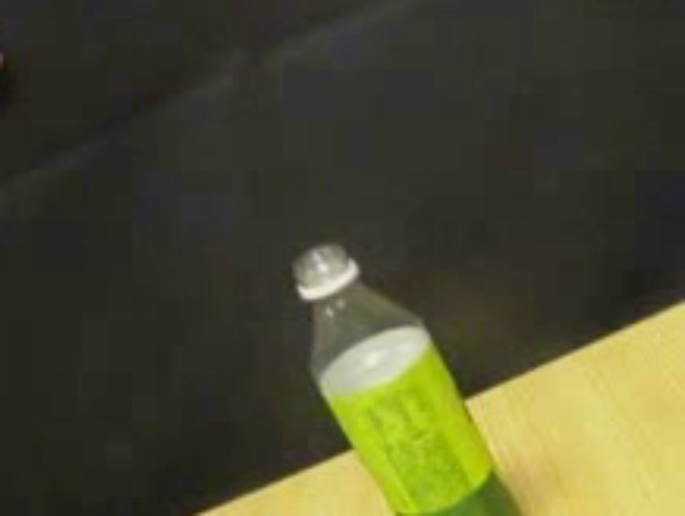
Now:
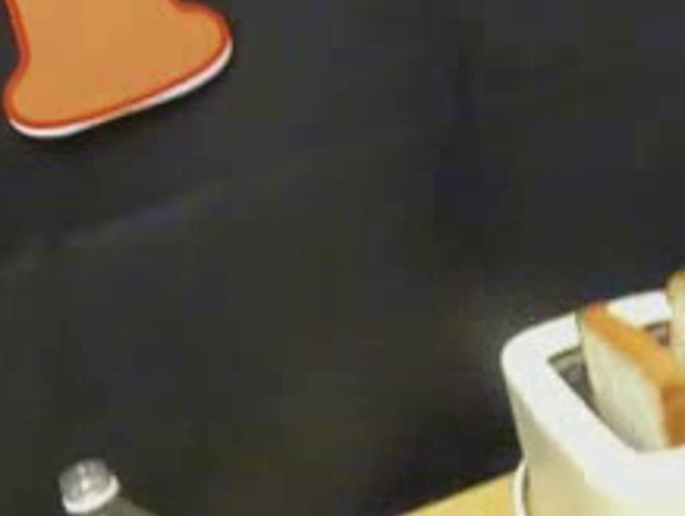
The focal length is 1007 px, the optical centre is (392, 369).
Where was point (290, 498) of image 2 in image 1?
[521, 305]
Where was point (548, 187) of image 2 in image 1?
out of view
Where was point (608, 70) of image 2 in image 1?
out of view
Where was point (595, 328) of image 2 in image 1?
out of view
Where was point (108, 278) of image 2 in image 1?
[314, 95]
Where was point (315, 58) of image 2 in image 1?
out of view
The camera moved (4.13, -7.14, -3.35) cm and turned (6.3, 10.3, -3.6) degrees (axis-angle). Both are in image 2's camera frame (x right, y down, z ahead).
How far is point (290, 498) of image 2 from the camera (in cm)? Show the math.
Same point in image 1: (521, 305)
Lens distortion: too large to triangulate
Estimated depth ≈ 78.3 cm
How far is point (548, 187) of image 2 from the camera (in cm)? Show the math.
Same point in image 1: out of view, so can't triangulate
Estimated depth ≈ 73.9 cm
